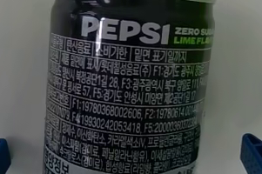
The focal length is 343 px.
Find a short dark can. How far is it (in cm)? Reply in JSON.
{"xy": [130, 144], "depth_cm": 9.3}
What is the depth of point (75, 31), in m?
0.094
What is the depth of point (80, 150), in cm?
9.6
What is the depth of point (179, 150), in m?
0.099
